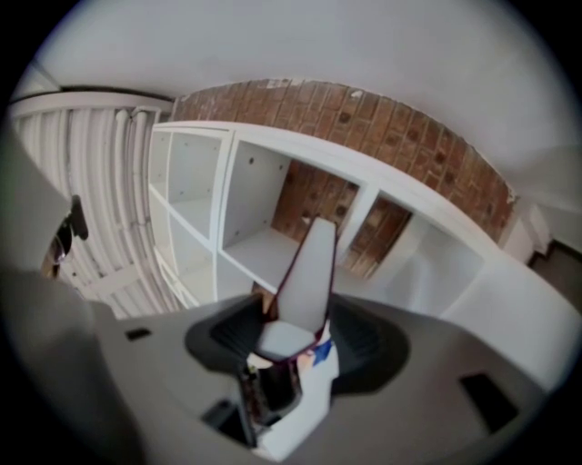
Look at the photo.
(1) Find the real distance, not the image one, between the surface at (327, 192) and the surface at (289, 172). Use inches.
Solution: 6.6 inches
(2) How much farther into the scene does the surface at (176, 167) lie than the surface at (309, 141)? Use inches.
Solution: 7.9 inches
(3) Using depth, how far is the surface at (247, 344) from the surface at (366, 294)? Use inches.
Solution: 15.1 inches
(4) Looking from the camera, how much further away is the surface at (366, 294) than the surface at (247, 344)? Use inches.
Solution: 10.9 inches
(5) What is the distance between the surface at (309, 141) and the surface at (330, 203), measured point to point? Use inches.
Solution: 13.0 inches
